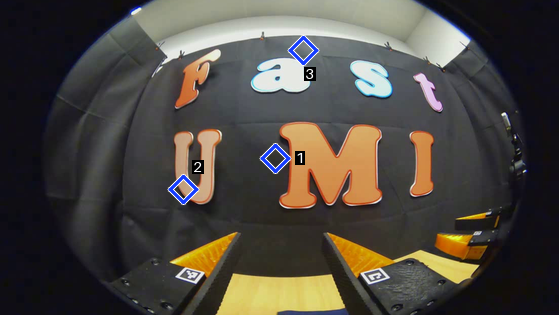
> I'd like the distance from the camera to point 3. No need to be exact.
61cm
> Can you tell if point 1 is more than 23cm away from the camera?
yes
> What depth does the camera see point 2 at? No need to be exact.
58cm
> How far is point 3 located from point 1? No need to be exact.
60cm
